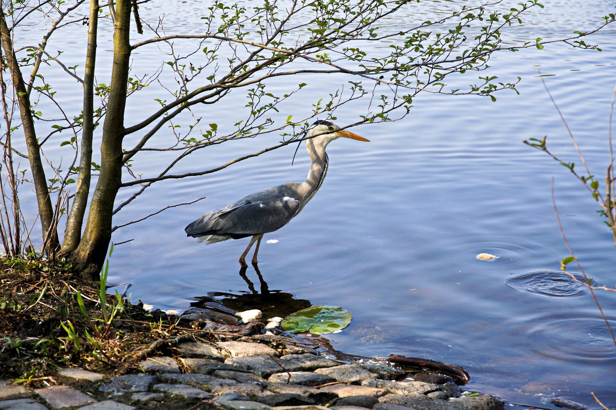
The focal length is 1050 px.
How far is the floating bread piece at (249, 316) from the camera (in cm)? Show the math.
Endpoints: (239, 316), (261, 311)
True span: about 20.7 cm
Span in pixels = sqrt((261 - 239)^2 + (316 - 311)^2) = 23 px
Distance from the camera = focal length * true span / span in pixels = 1050 * 20.7 / 23 = 945.0 cm
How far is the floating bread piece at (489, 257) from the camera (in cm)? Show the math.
Endpoints: (476, 256), (498, 257)
True span: about 24.5 cm
Span in pixels = sqrt((498 - 476)^2 + (257 - 256)^2) = 22 px
Distance from the camera = focal length * true span / span in pixels = 1050 * 24.5 / 22 = 1169.3 cm
